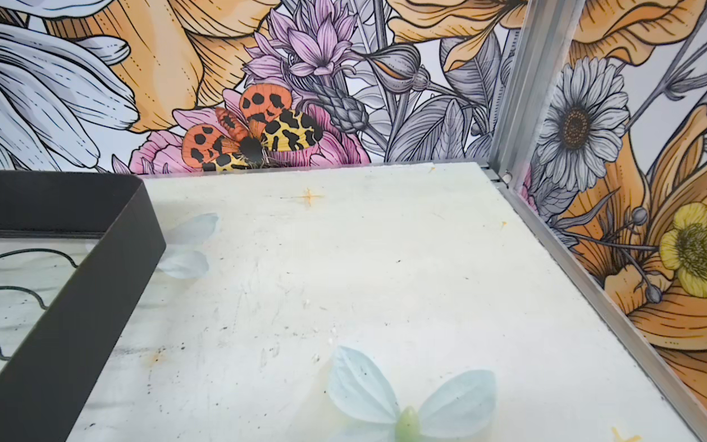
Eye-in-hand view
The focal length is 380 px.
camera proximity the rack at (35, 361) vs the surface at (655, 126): The rack at (35, 361).
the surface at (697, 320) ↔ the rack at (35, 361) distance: 40.9 centimetres.
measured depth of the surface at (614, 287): 33.9 centimetres.
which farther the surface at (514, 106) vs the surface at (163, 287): The surface at (514, 106).
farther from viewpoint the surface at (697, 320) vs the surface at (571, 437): The surface at (697, 320).
